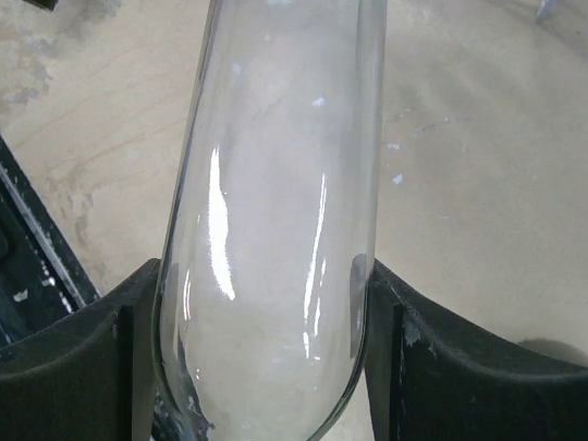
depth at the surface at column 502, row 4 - 30 cm
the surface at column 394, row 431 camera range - 10 cm
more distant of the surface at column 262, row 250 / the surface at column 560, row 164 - The surface at column 560, row 164
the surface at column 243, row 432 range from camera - 12 cm
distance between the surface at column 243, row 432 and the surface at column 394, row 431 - 4 cm
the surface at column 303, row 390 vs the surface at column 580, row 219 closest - The surface at column 303, row 390
